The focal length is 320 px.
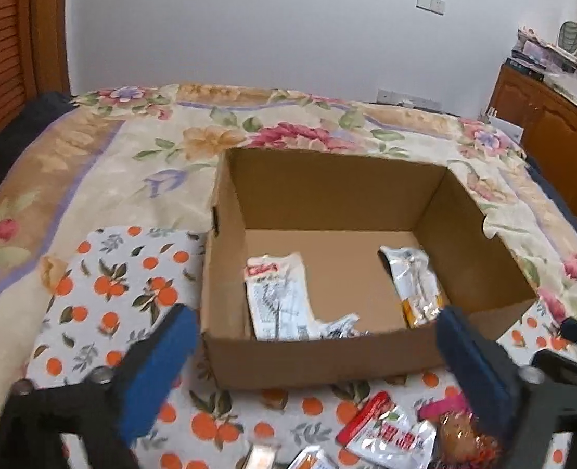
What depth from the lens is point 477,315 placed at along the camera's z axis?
0.225 meters

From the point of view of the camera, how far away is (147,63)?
1.424 meters

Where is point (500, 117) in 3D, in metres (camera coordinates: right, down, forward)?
(1.291, -0.715, 1.556)

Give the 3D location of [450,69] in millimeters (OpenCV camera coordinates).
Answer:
(931, -965, 1516)

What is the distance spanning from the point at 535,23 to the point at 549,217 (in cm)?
162.9

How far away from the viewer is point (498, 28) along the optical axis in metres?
1.289

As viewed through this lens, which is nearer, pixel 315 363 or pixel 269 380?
pixel 315 363

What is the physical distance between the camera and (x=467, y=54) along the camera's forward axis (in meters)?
1.440

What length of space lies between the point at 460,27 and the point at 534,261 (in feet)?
5.138

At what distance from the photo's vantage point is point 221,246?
11.34 inches

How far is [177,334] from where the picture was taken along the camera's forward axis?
0.104 m

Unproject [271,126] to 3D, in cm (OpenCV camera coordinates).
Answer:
(-4.4, -26.3, 75.4)

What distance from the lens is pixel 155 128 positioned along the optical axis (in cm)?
66.9

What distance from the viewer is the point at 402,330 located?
209 mm

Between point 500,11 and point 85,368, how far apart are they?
2238 mm

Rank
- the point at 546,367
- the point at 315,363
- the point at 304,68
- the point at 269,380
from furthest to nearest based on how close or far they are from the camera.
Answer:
the point at 304,68 > the point at 269,380 > the point at 315,363 > the point at 546,367

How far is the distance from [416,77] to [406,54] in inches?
6.06

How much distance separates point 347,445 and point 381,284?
214mm

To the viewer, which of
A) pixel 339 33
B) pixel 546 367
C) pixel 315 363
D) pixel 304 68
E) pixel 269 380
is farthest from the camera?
pixel 304 68

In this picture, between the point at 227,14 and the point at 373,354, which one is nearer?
the point at 373,354

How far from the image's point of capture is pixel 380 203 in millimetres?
436

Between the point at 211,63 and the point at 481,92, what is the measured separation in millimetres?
1629

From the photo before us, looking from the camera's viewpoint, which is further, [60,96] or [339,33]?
[339,33]
